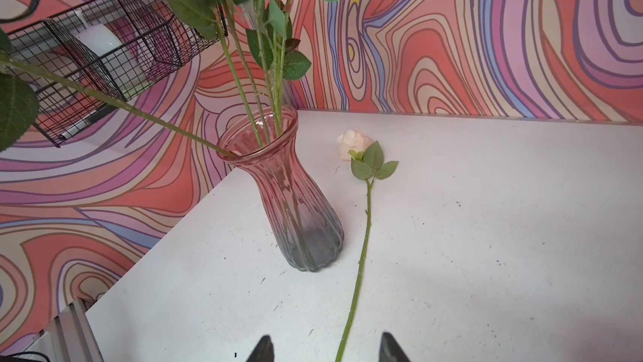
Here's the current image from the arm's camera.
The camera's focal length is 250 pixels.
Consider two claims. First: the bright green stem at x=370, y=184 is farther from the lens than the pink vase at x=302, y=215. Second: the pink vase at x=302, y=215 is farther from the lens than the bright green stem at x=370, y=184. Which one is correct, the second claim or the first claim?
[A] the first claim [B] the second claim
[A] the first claim

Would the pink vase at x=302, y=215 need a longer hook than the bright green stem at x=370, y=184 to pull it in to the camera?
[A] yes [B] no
[B] no

